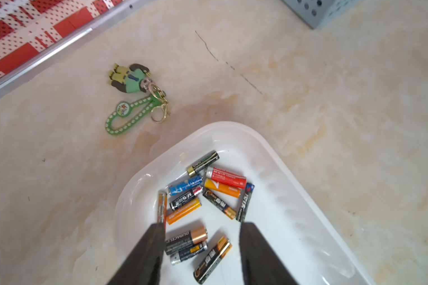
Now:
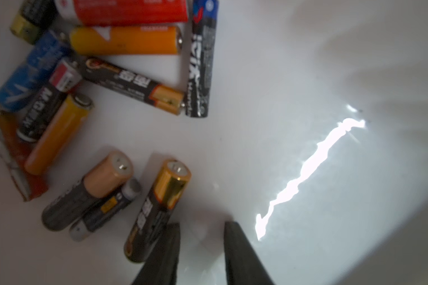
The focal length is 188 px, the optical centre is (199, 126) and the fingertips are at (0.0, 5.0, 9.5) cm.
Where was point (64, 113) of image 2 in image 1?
[192, 203]
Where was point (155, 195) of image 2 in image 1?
[217, 248]
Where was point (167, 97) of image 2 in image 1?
[230, 212]
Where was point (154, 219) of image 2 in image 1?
[214, 259]
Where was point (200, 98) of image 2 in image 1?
[243, 215]
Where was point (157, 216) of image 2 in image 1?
[216, 258]
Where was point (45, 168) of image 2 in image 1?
[174, 224]
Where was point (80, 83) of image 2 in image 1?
[201, 196]
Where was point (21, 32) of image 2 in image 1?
[189, 172]
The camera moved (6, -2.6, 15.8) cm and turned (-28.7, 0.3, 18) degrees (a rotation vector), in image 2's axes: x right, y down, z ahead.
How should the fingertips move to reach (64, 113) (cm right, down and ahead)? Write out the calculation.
Same point in image 1: (192, 203)
Lens distortion: small
Corrected for the turn = (192, 203) rotated by (28.7, -0.3, -18) degrees = (200, 105)
Disparity in x = 200 - 64 = 136 px
Pixels from centre = 200 - 199 = 1 px
Depth = (focal length × move right - pixels from centre × move ahead) / disparity = (188 × 6 - 1 × 15.8) / 136 = (1128 - 15.8) / 136 = 1112.2 / 136 = 8.2 cm
Right of the camera = (x - centre x) × depth / focal length = (64 - 199) × 8.2 / 188 = -5.9 cm
Down from the camera = (y - centre y) × depth / focal length = (113 - 126) × 8.2 / 188 = -0.6 cm
Offset = (right, down, depth) - fingertips = (-5.9, -0.6, 8.2) - (0.0, 5.0, 9.5) = (-5.9, -5.6, -1.3) cm
Is that point where the fingertips would close? no
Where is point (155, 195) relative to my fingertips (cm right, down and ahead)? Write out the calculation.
Same point in image 1: (217, 248)
Lens distortion: small
Corrected for the turn = (217, 248) rotated by (28.7, -0.3, -18) degrees = (231, 132)
Disparity in x = 231 - 155 = 76 px
Pixels from centre = 231 - 199 = 32 px
Depth = (focal length × move right - pixels from centre × move ahead) / disparity = (188 × 6 - 32 × 15.8) / 76 = (1128 - 505.6) / 76 = 622.4 / 76 = 8.2 cm
Right of the camera ≈ -1.9 cm
Down from the camera ≈ 2.8 cm
Offset = (right, down, depth) - fingertips = (-1.9, 2.8, 8.2) - (0.0, 5.0, 9.5) = (-1.9, -2.2, -1.3) cm
Is that point where the fingertips would close? no
